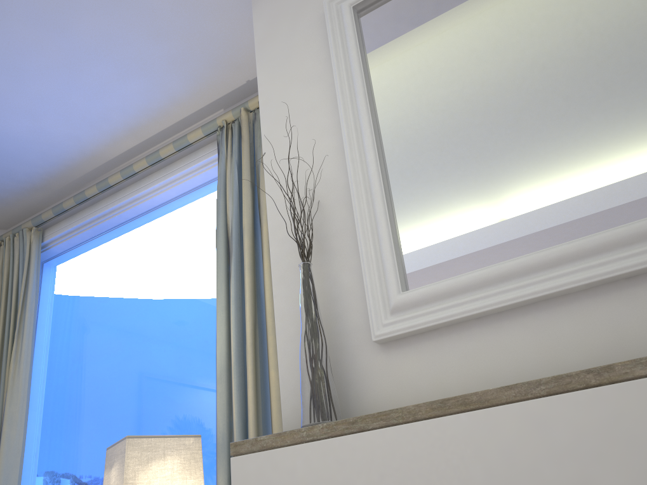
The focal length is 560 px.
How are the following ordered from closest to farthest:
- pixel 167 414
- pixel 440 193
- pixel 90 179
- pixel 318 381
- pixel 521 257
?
pixel 521 257
pixel 318 381
pixel 440 193
pixel 167 414
pixel 90 179

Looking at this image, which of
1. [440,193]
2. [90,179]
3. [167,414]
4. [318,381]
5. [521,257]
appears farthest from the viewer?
[90,179]

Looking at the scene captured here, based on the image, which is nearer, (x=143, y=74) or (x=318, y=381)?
(x=318, y=381)

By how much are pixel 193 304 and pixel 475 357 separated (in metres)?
1.33

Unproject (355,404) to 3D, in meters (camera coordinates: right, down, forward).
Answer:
(0.06, 0.32, 1.10)

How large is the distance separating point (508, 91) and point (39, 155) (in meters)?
2.00

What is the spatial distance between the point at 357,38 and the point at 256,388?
983mm

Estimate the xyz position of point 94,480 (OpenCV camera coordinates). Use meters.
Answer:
(-0.86, 0.89, 2.06)

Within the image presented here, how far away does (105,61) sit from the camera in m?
1.98

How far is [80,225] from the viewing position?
2539 mm

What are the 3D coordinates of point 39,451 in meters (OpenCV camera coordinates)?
(-1.18, 0.87, 2.29)

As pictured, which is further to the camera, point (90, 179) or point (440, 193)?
point (90, 179)

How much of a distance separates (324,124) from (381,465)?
0.83 meters

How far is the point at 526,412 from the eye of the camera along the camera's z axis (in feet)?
2.75

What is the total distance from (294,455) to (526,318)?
1.60ft

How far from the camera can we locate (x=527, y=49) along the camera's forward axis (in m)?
1.16

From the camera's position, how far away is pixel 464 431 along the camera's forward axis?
875 millimetres

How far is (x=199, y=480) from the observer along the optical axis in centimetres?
135

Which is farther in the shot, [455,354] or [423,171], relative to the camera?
[423,171]

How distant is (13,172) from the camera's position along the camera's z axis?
8.13ft

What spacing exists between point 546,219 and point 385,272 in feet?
1.04

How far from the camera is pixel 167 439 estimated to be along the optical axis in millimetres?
1354

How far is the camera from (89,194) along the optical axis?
2.44 m
